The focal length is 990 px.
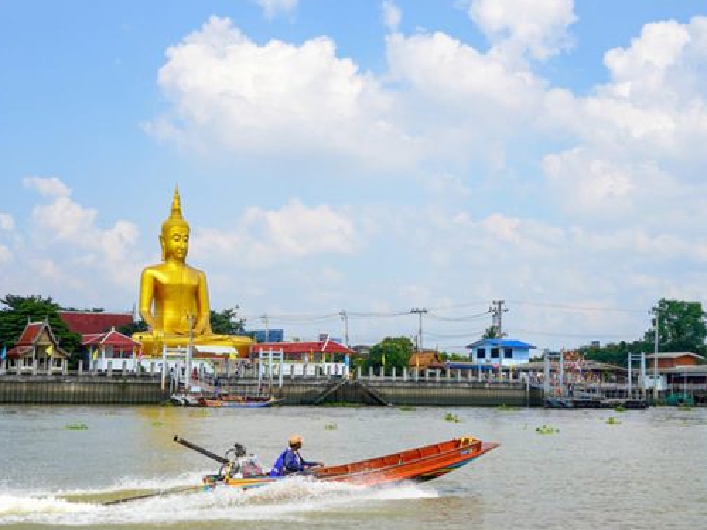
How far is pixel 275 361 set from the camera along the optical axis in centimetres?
7415

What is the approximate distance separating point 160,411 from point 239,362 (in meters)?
19.1

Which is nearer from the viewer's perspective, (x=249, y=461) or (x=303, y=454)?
(x=249, y=461)

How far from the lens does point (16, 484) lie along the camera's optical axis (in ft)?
72.7

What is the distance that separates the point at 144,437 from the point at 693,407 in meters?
57.3

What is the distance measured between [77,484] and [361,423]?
2454 cm

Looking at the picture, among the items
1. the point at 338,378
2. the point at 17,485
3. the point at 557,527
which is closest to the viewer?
the point at 557,527

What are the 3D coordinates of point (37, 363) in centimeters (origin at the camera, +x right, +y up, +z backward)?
(-2380, -746, -7451)

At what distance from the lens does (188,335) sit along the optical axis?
68.6 metres

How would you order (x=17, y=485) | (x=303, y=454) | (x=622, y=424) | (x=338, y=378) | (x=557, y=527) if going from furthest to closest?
(x=338, y=378)
(x=622, y=424)
(x=303, y=454)
(x=17, y=485)
(x=557, y=527)

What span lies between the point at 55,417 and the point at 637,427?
89.3 ft

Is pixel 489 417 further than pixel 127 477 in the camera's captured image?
Yes

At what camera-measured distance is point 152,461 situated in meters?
27.1

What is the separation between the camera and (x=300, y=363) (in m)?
73.1

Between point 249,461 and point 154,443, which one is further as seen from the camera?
point 154,443

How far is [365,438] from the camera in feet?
121

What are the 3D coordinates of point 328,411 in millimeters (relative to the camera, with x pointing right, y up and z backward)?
(-1406, -8349, -56361)

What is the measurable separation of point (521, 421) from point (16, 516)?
36.7 metres

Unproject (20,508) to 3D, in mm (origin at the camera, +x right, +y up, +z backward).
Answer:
(-5981, -4369, -17776)

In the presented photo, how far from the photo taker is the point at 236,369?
68626 millimetres

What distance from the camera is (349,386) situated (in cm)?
6534

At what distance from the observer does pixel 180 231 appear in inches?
2802

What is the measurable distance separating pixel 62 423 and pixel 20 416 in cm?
529
